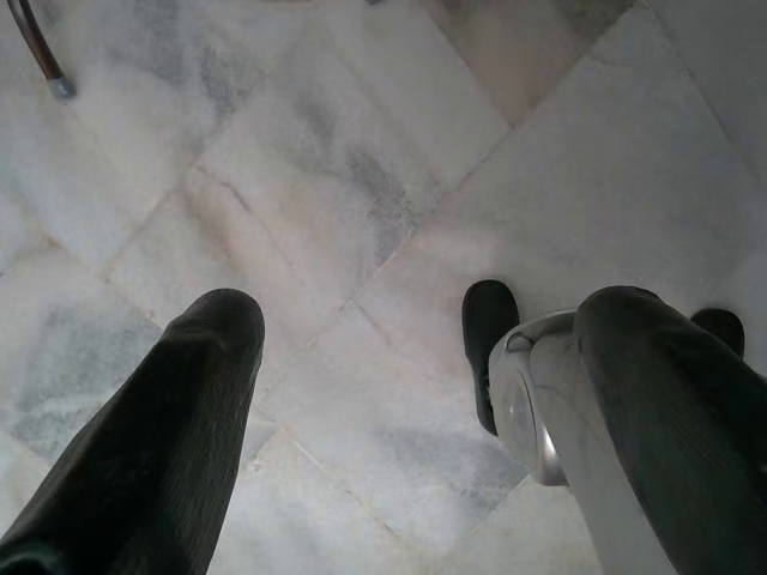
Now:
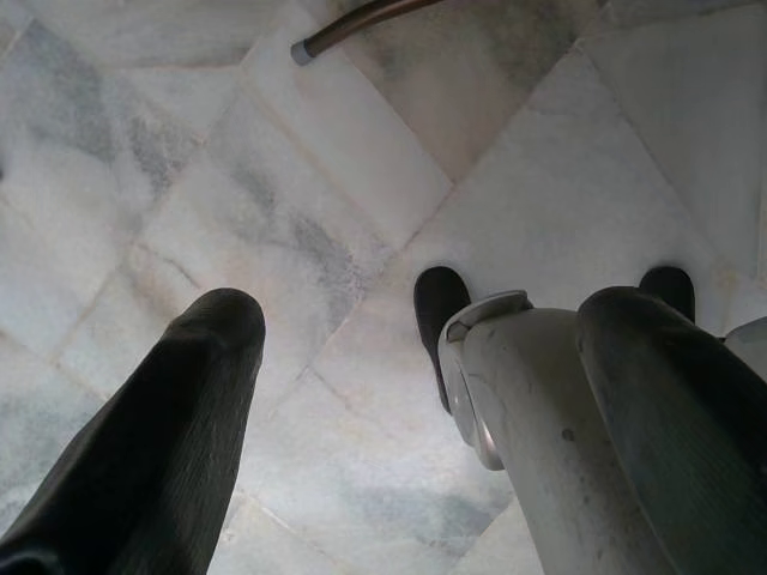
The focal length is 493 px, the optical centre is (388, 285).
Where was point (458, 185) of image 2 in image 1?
[515, 128]
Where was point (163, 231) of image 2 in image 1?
[222, 156]
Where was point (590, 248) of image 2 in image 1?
[644, 200]
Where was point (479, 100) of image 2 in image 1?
[542, 47]
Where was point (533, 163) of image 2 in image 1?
[592, 112]
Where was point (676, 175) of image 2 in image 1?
[736, 132]
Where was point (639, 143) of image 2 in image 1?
[700, 98]
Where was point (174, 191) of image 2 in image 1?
[237, 117]
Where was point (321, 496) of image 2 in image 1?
[353, 433]
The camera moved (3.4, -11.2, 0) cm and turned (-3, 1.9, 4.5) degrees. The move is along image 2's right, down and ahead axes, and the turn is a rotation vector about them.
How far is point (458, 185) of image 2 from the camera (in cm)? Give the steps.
Match in image 1: (515, 128)
Lens distortion: small
With the camera's turn undone = (515, 128) rotated by (3, -1.9, -4.5) degrees = (486, 91)
Parallax in y = 91 - 185 = -94 px
Pixels from centre = 91 - 285 = -194 px
Depth = (focal length * move down - pixels from centre * move ahead) / parallax = (493 * (-11.2) - (-194) * 0) / (-94) = (-5521.6 - 0) / (-94) = -5521.6 / (-94) = 58.7 cm
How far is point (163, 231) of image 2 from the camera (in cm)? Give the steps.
Match in image 1: (222, 156)
Lens distortion: small
With the camera's turn undone = (222, 156) rotated by (3, -1.9, -4.5) degrees = (190, 141)
Parallax in y = 141 - 231 = -90 px
Pixels from centre = 141 - 285 = -144 px
Depth = (focal length * move down - pixels from centre * move ahead) / parallax = (493 * (-11.2) - (-144) * 0) / (-90) = (-5521.6 - 0) / (-90) = -5521.6 / (-90) = 61.4 cm
